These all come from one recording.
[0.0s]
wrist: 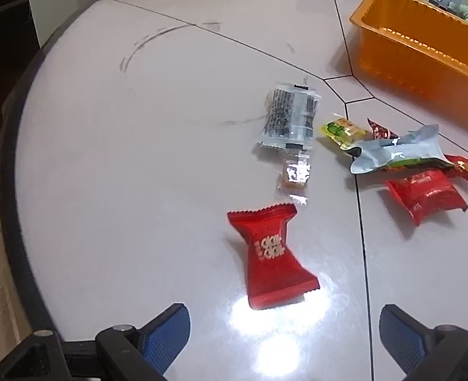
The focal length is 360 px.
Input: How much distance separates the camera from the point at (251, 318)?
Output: 235 mm
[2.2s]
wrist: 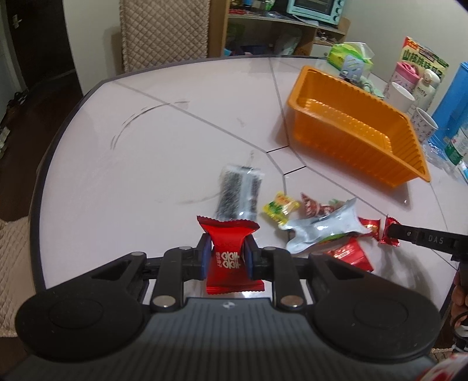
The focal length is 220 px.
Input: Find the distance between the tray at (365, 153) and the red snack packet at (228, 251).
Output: 274 mm
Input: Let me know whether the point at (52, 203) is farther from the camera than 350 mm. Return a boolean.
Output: false
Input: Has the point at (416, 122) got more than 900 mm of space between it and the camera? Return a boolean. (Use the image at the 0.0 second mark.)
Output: false
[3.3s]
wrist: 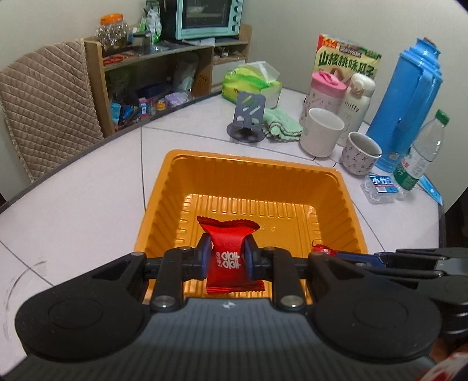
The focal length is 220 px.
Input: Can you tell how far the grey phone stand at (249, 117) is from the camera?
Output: 428 mm
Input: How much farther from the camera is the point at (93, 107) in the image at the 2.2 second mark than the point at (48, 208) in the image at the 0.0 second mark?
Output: 71 mm
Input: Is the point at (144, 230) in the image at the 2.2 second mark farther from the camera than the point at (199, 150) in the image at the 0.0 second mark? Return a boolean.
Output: false
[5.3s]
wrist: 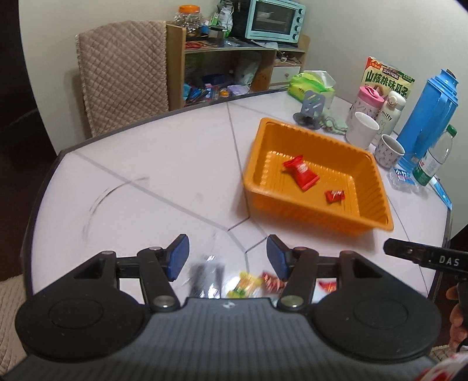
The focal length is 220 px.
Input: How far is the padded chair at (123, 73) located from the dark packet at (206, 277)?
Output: 981 mm
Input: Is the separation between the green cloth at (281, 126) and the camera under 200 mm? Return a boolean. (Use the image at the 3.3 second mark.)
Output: false
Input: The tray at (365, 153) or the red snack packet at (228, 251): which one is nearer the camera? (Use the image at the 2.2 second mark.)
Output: the red snack packet
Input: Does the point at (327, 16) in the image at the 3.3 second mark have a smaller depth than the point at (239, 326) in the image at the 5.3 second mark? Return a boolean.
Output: false
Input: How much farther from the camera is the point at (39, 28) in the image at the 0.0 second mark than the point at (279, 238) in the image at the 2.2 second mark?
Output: 963 mm
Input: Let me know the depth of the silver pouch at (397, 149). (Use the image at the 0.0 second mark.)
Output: 301 mm
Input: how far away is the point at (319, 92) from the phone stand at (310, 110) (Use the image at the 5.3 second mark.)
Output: 120 mm
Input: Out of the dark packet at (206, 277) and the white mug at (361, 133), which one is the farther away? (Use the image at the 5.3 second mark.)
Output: the white mug
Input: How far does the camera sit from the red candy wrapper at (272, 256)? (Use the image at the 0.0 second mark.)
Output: 233 mm
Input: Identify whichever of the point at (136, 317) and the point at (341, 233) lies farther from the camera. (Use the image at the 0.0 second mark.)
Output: the point at (341, 233)
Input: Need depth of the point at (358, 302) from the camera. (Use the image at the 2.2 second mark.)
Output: 52 mm
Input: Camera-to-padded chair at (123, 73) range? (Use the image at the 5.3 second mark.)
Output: 840 mm
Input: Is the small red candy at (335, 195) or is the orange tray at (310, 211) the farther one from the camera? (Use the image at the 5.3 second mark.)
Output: the small red candy
